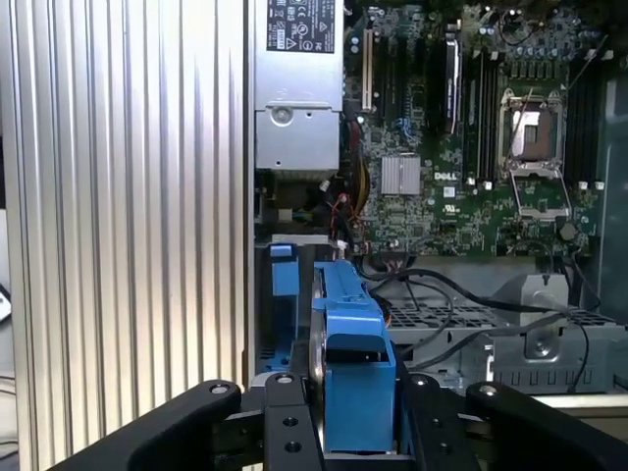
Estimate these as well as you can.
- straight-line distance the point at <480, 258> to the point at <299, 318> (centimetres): 24.8
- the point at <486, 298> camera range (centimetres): 43.5
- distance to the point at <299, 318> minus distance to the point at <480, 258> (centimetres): -12.4
